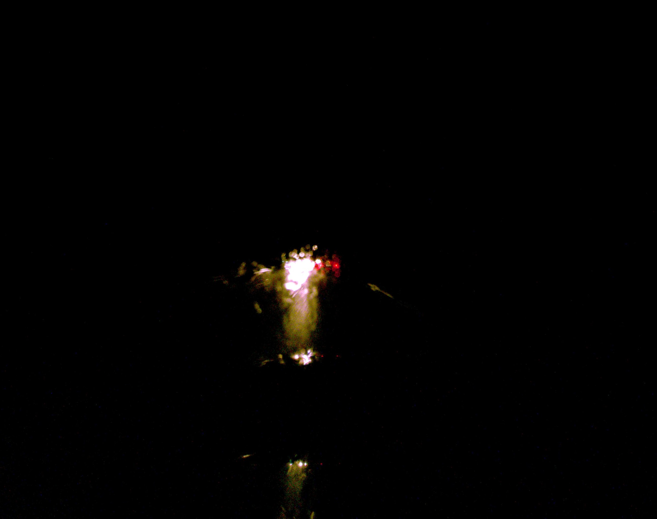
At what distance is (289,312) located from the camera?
6.91m

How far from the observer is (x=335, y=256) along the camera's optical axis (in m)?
23.4

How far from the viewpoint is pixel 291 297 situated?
988 cm

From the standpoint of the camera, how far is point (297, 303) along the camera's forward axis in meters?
8.33

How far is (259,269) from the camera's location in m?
40.3

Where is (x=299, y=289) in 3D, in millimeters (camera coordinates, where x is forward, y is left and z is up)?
(12424, 1688, -1562)

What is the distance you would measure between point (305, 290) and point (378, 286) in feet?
11.9

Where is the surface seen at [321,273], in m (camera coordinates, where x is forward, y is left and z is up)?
(23.37, 1.12, -1.43)

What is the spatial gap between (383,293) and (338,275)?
44.0 feet

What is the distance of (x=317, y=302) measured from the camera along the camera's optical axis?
8463 mm

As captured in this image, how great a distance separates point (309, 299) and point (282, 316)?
266cm

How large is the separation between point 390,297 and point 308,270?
24.1m

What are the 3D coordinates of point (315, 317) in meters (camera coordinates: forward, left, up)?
(6.62, 0.47, -1.57)

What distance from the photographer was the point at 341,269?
23509 millimetres

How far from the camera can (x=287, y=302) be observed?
8.69 m

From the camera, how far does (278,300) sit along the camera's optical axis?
30.7 feet
